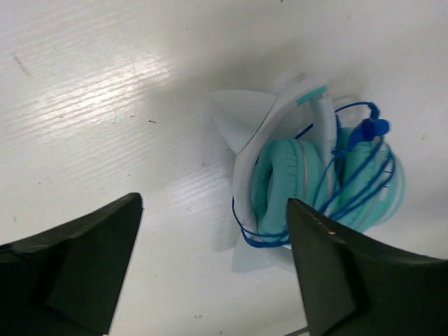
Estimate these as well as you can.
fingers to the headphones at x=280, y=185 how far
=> approx 5.9 cm
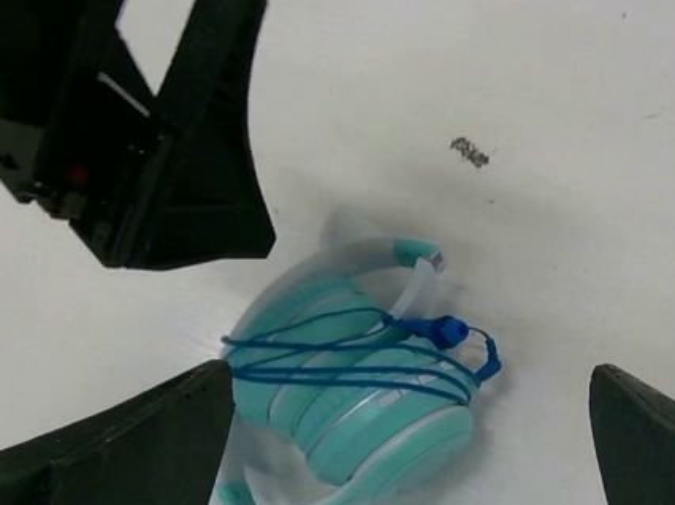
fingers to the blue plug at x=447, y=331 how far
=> approx 14.6 cm
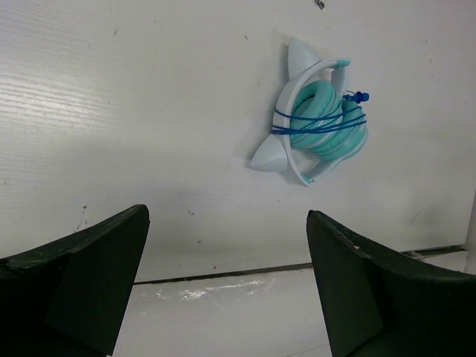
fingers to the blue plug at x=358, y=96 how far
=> approx 31.2 cm
